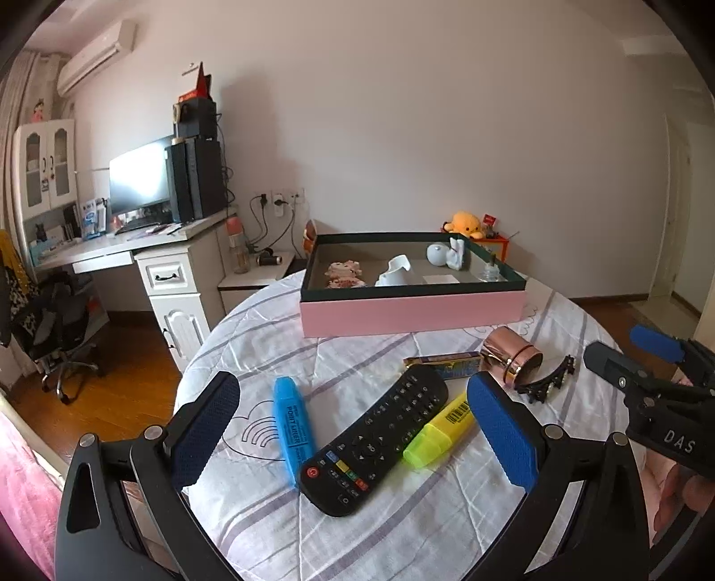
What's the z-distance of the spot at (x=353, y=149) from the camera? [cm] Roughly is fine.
123 centimetres
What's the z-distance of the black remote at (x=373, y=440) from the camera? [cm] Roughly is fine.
17 centimetres
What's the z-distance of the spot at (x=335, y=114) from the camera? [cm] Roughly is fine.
115 centimetres
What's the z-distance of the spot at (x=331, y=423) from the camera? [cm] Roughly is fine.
20 centimetres
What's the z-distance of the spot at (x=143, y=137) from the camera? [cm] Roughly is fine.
111 centimetres
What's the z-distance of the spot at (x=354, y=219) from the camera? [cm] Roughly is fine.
139 centimetres
